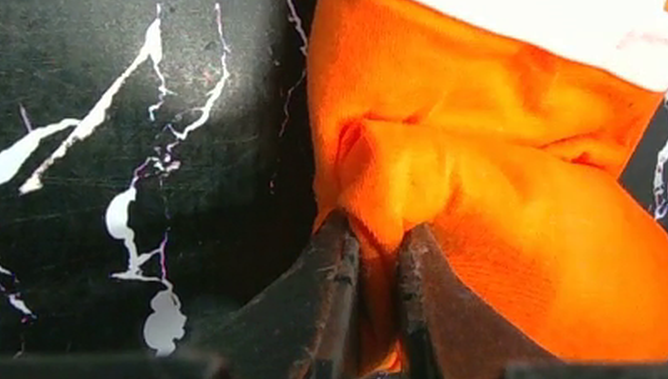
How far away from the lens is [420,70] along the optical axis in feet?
0.446

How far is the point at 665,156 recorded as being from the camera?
23.2 cm

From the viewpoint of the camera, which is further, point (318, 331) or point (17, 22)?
point (17, 22)

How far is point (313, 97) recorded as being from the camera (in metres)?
0.139

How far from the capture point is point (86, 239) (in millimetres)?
135

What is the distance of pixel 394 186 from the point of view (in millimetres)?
131

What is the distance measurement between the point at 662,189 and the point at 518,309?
11.8cm

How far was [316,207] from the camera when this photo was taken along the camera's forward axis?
0.147 metres

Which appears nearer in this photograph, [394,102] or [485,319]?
[485,319]

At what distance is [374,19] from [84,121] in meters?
0.054

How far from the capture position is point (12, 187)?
0.125 meters

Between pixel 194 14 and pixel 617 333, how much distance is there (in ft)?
0.363

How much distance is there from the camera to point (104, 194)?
0.440 ft

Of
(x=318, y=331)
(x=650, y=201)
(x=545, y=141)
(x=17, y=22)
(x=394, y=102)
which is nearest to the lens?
(x=318, y=331)

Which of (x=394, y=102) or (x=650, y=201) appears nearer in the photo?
(x=394, y=102)

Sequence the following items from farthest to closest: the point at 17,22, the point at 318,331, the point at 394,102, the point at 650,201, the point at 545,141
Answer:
the point at 650,201 → the point at 545,141 → the point at 394,102 → the point at 17,22 → the point at 318,331

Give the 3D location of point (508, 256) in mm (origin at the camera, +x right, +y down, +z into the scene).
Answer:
(35, 13, 144)

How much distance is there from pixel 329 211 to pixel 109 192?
0.041 meters

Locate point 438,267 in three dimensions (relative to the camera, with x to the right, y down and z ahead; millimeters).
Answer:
(16, 12, 112)

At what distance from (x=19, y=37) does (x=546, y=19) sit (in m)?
0.097

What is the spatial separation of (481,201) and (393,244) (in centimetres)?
2.3

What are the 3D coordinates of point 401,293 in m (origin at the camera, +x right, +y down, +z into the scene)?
(0.010, 0.015, 0.109)

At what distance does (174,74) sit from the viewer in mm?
133
